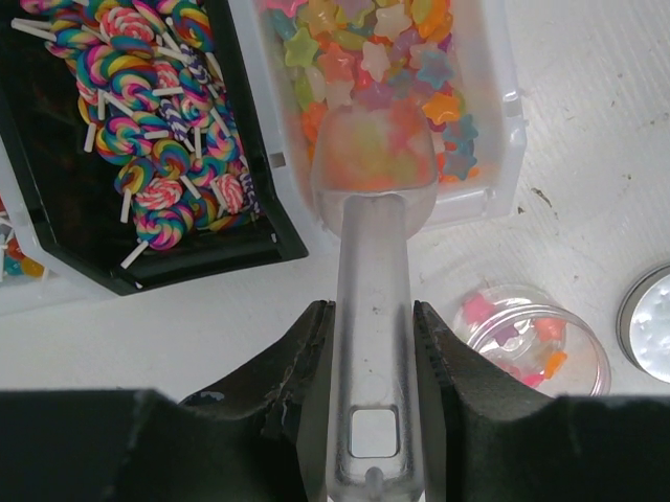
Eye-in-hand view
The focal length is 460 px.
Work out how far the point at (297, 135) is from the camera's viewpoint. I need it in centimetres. The point at (297, 135) sits about 25 centimetres away.
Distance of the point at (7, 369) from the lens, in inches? The camera is 14 inches from the point at (7, 369).
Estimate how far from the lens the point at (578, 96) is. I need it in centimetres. Looks like 27 centimetres.
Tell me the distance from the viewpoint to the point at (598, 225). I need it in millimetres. 282 millimetres, roughly.
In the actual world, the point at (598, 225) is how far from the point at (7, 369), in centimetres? Straight line: 42 centimetres.
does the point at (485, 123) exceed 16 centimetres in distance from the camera yes
